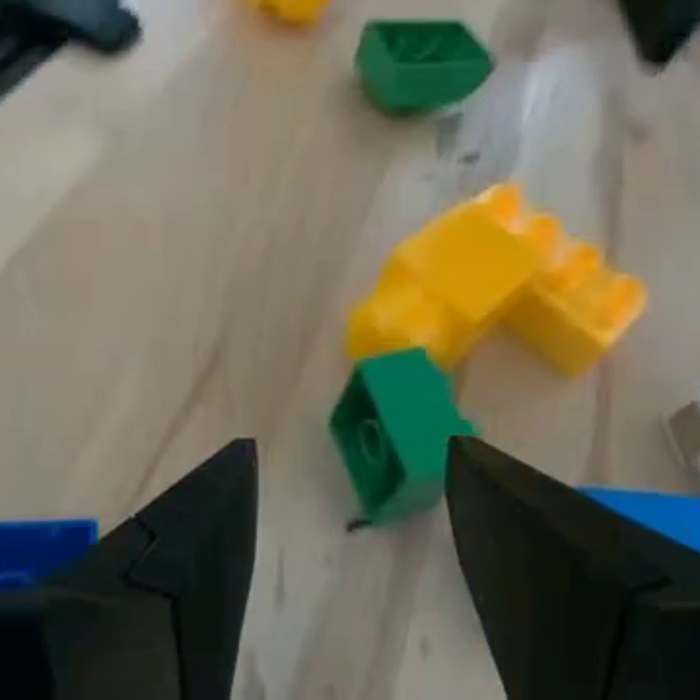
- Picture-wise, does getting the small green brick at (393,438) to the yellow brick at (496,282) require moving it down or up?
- up
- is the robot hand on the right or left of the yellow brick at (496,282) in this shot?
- left
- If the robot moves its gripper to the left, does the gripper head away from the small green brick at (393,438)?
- yes
